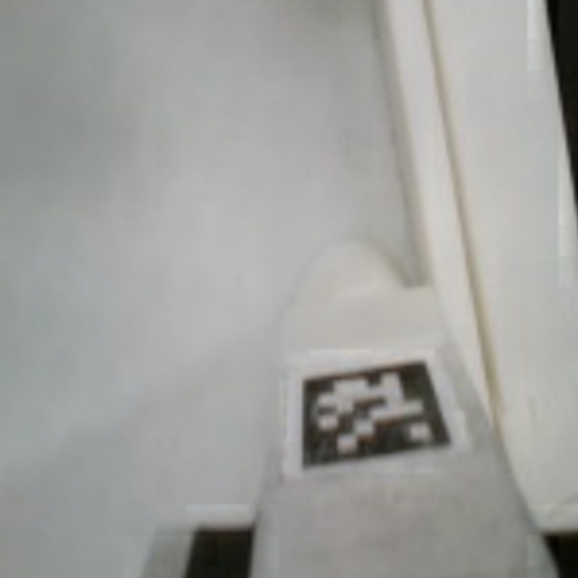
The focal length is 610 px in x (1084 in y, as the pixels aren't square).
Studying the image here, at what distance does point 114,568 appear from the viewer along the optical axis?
0.159 m

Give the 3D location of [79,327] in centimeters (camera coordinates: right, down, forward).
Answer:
(-4.9, 0.5, 15.0)

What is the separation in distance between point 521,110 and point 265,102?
0.057 meters

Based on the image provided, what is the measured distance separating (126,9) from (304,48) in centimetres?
4.0

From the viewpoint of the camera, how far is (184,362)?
5.92 inches

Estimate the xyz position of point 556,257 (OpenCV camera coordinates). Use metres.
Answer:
(0.054, -0.003, 0.118)

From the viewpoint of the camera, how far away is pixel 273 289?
0.147 m

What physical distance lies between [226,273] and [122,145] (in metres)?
0.029

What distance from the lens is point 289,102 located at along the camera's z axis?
0.140 m

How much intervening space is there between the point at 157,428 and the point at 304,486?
0.089 metres

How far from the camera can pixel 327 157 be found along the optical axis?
14.2 cm

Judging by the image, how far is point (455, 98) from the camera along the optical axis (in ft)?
0.375

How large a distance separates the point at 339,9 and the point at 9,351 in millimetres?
89

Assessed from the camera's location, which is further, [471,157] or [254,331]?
[254,331]

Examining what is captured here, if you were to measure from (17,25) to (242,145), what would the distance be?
0.051m

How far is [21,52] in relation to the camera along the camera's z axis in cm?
14.1

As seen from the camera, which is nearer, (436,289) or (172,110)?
(436,289)

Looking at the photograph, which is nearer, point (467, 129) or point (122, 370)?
point (467, 129)

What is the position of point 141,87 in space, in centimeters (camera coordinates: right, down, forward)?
(-3.3, -2.6, 14.1)

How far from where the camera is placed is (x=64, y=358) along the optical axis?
15.1 centimetres

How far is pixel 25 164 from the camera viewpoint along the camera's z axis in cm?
14.5
